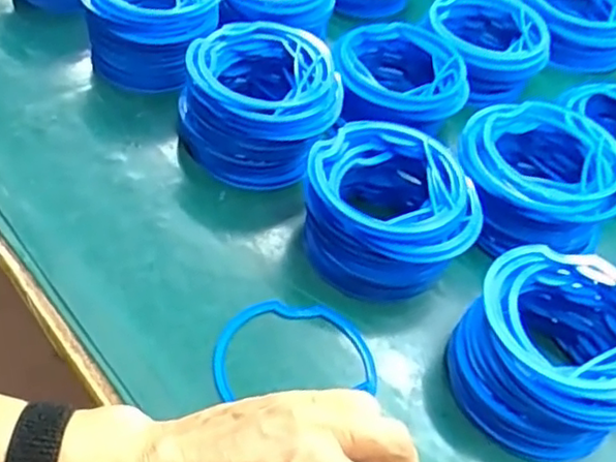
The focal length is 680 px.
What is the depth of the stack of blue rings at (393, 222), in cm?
43.7
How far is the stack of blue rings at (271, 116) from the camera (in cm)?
48.6
